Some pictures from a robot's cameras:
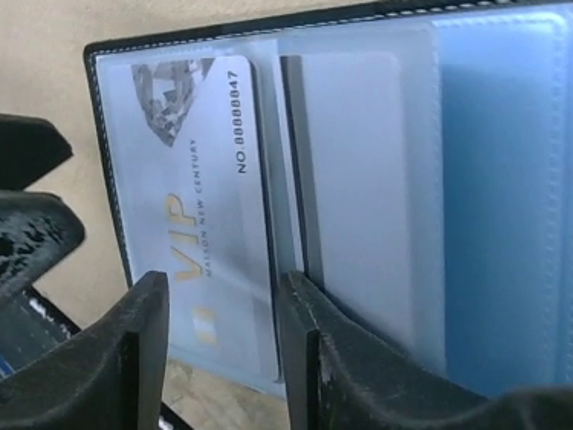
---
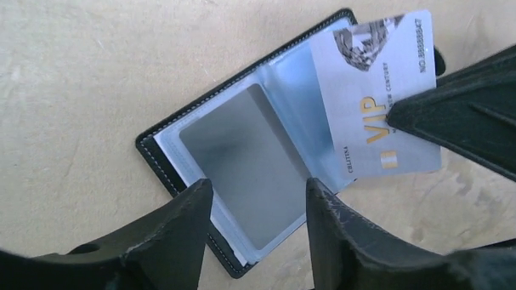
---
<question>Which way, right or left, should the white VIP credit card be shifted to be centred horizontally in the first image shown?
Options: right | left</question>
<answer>right</answer>
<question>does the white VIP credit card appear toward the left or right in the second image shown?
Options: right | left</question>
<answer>right</answer>
